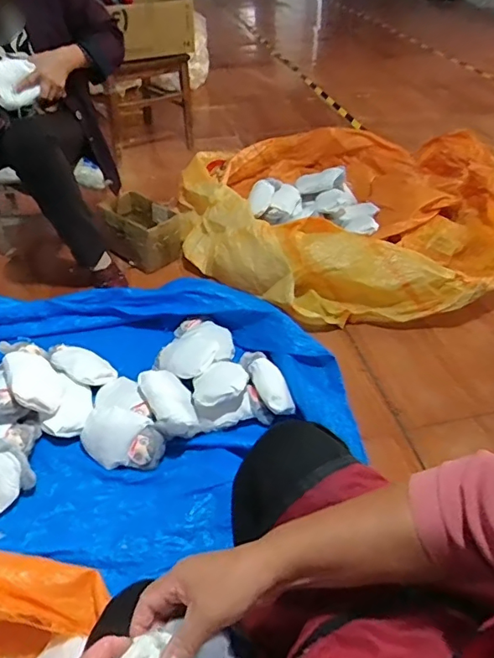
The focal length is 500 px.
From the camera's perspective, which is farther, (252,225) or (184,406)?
(252,225)

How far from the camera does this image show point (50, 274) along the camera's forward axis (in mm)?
1778

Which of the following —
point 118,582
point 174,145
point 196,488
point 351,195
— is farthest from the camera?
point 174,145

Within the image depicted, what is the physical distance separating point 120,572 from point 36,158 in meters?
0.922

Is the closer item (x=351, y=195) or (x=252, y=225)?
(x=252, y=225)

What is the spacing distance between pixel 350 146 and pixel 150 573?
5.784 ft

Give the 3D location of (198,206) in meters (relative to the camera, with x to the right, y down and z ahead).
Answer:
(-0.159, -0.402, 1.626)

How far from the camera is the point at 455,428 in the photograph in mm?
1159

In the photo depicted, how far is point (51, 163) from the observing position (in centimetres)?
121.5

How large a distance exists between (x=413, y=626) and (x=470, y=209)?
170.7 centimetres

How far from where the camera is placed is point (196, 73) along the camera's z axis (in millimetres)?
2605

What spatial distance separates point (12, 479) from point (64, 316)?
477mm

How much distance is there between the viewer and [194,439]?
1063mm

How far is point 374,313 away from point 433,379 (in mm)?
241

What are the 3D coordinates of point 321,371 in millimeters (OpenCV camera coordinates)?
(175, 99, 1202)

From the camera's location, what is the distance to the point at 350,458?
588 mm

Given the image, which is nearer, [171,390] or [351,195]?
[171,390]

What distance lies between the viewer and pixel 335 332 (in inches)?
53.69

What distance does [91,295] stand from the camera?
1375 mm

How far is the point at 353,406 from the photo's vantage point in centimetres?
119.6

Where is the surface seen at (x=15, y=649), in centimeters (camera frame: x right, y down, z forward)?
(-35.6, 49.1, 79.1)

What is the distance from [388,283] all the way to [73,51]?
101.5 centimetres

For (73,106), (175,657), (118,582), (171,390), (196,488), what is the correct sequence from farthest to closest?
1. (73,106)
2. (171,390)
3. (196,488)
4. (118,582)
5. (175,657)
